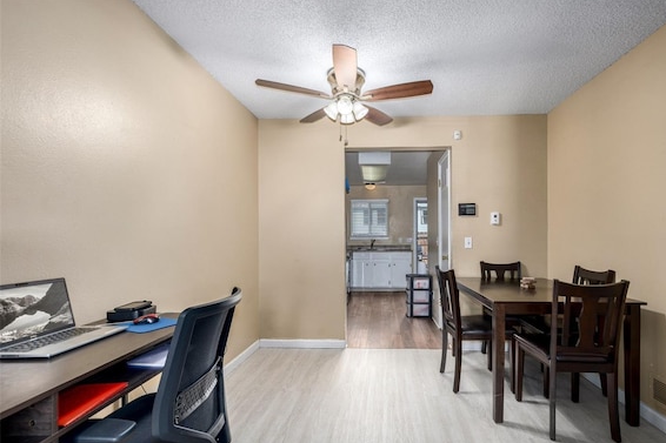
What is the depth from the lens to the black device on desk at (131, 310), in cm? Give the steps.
Edge pixels: (106, 319), (154, 304)
Actual span across the view ≈ 24.1 cm
Span in the image = √((154 - 106)² + (319 - 304)²) = 50 px
Focal length ≈ 320 px
Depth = focal length · actual span / span in the image = 320 · 24.1 / 50 = 154.2 cm
